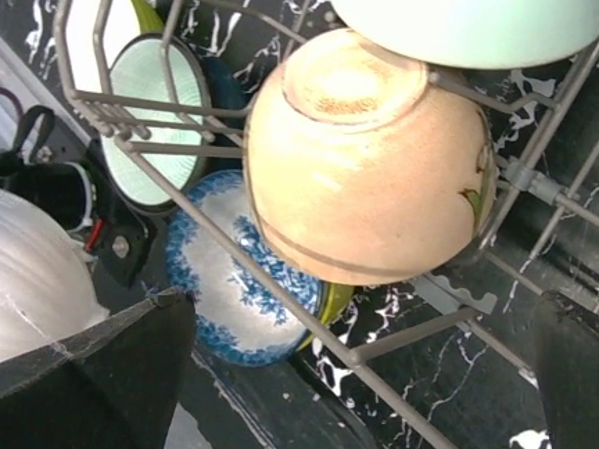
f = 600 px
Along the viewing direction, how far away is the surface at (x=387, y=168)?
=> About 0.219 metres.
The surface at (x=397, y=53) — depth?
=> About 0.225 metres.
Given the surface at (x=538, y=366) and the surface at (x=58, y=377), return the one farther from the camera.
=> The surface at (x=538, y=366).
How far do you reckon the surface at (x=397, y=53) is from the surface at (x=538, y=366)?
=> About 0.135 metres.
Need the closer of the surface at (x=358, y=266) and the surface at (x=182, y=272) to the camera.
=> The surface at (x=358, y=266).
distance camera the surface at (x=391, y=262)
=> About 0.238 metres.
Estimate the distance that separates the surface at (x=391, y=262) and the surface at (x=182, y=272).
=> About 0.202 metres.
